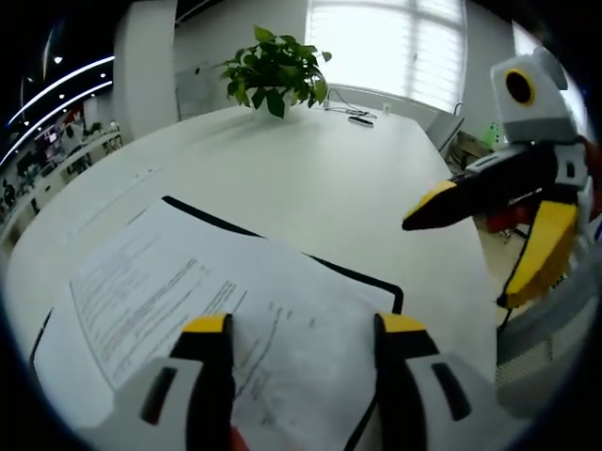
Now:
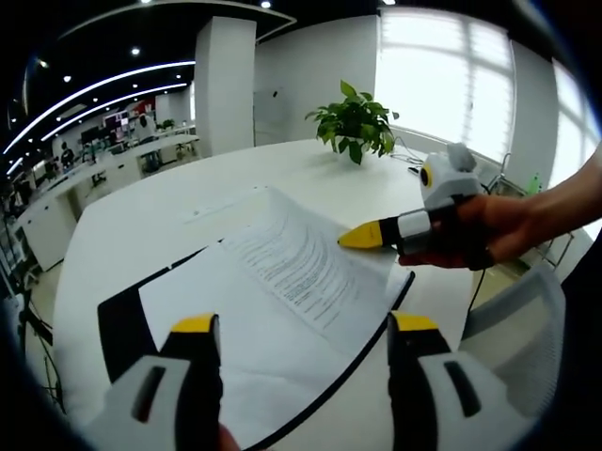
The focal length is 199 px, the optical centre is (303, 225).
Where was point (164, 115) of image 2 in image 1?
[92, 119]
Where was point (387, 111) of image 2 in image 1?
[314, 50]
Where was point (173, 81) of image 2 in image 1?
[98, 81]
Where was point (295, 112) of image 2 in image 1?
[220, 86]
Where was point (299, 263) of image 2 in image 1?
[146, 318]
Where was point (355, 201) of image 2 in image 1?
[270, 163]
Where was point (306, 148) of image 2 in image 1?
[221, 116]
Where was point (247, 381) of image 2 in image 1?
out of view
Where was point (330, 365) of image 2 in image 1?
out of view
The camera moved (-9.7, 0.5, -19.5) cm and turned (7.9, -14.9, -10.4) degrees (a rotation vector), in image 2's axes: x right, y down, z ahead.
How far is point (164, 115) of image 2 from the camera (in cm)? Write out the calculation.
In image 1: (92, 119)
Lens distortion: too large to triangulate
Estimated depth ≈ 474.7 cm
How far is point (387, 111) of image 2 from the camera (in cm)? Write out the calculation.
In image 1: (314, 50)
Lens distortion: too large to triangulate
Estimated depth ≈ 70.6 cm
